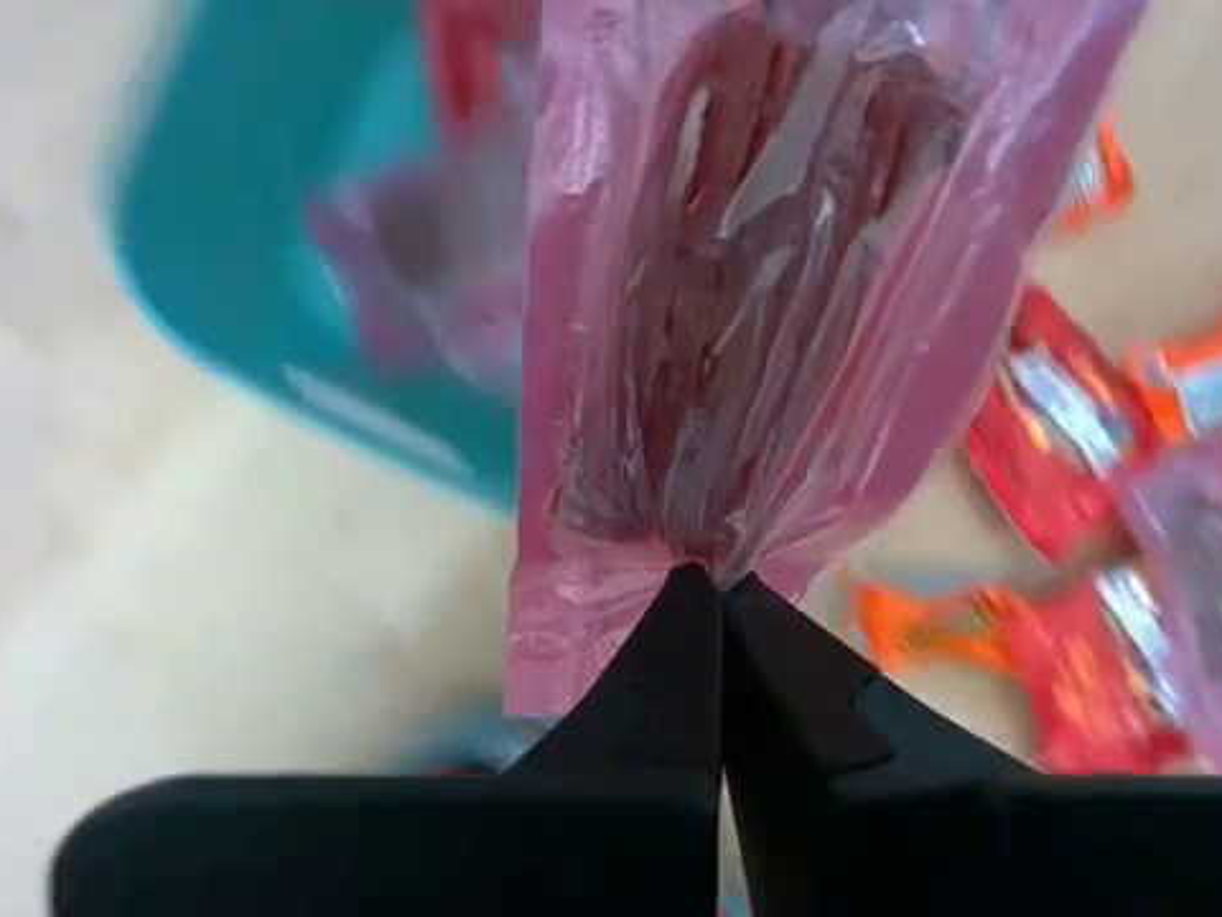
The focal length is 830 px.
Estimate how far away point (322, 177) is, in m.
0.25
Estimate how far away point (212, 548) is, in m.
0.26
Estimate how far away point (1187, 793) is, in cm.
3.4
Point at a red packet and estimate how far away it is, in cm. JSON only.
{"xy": [1060, 431], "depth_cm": 26.5}
